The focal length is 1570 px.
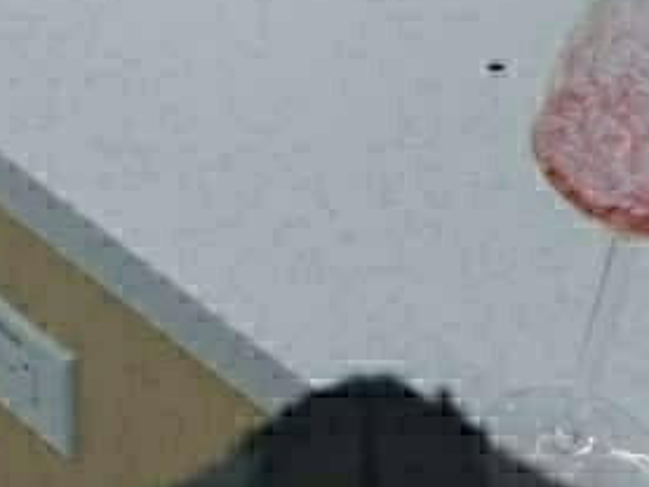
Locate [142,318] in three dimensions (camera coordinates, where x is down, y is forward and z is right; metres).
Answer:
(0.036, 0.747, -0.087)

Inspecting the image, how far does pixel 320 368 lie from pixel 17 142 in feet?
0.703

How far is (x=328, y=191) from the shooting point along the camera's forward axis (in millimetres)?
740

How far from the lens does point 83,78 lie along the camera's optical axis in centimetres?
80.6

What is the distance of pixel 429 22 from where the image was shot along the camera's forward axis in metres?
0.886

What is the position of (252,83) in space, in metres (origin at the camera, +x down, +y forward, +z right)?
(-0.082, 0.815, -0.037)

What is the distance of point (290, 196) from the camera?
73.4 centimetres

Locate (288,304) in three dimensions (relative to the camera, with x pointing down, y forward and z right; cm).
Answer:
(2.6, 66.8, -1.5)

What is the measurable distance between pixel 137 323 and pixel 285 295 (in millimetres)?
110

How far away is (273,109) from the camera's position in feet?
2.616

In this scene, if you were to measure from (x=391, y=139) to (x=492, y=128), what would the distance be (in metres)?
0.056

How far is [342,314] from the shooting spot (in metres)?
0.664

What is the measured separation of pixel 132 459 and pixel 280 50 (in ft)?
0.757

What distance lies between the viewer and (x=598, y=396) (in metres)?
0.628

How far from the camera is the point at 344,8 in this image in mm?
890

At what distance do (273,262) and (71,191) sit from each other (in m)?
0.105

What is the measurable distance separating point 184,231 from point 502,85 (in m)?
0.218

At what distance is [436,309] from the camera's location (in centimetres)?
67.2
